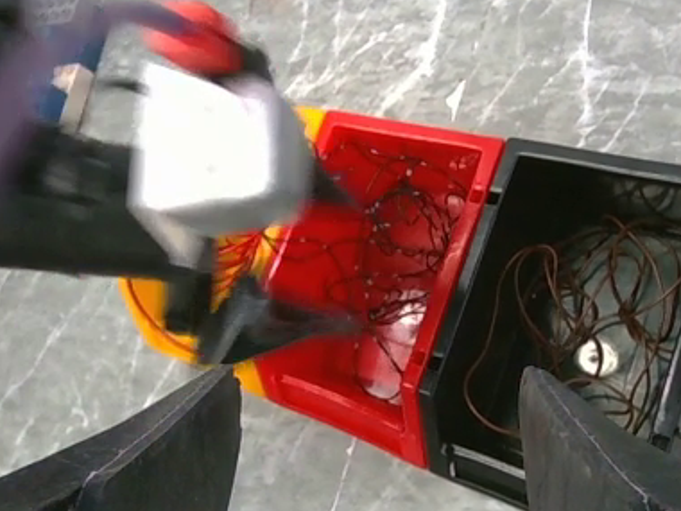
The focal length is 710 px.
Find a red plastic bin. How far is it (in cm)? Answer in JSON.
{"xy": [384, 262], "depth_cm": 46.8}
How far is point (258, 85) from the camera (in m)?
0.215
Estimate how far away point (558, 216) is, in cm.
40.8
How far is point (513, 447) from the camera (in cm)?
40.0
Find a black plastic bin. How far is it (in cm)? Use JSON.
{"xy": [552, 190], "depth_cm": 38.5}
